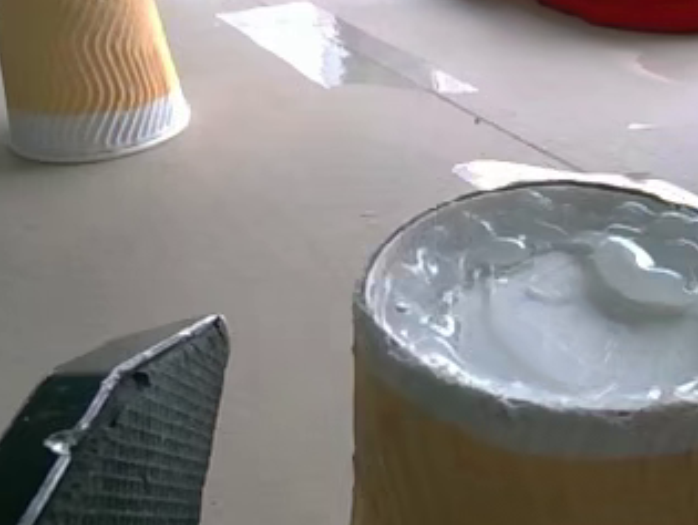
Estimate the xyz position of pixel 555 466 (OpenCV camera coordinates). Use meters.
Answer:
(0.020, 0.020, 0.085)

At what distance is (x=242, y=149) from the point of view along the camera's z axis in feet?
1.21

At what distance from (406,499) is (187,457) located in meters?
0.02

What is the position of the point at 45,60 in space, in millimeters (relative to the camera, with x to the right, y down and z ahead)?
(-116, -78, 352)

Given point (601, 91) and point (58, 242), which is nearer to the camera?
point (58, 242)

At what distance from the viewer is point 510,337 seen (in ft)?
0.31

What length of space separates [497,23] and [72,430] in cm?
48.8

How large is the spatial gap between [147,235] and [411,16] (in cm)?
29.4

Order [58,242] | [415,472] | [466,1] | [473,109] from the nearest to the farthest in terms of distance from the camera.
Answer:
[415,472] < [58,242] < [473,109] < [466,1]

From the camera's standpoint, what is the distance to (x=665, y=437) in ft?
0.27

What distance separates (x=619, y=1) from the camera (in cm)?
50.4

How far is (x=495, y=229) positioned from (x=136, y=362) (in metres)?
0.05

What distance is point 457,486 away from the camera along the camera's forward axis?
92mm

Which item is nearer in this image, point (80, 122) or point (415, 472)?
point (415, 472)

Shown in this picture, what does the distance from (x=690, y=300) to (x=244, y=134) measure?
11.97 inches

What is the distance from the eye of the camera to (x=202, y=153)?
0.36 m

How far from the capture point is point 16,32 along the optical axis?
1.155 feet

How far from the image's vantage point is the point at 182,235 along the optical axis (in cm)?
30.7

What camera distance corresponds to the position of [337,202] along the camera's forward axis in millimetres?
323

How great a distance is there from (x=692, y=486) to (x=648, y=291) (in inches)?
0.96

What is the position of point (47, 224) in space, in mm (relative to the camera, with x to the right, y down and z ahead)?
(-104, -13, 319)

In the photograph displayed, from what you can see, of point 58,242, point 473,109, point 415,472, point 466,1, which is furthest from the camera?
point 466,1

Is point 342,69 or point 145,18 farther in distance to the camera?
point 342,69
